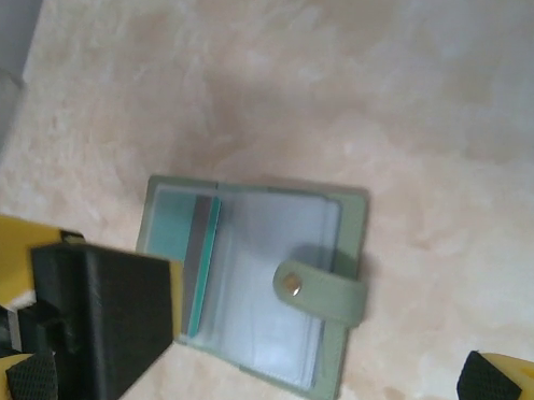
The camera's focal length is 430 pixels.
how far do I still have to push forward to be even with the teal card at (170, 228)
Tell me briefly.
177 millimeters.

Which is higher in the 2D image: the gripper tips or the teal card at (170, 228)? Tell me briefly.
In the 2D image, the teal card at (170, 228) appears higher than the gripper tips.

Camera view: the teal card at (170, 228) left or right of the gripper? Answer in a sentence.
Pretty sure it's left.

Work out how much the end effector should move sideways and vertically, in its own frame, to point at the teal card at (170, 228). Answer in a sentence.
Shift 54 millimeters left and 55 millimeters down.

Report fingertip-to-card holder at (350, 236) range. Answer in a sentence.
I'd put it at 127 millimeters.

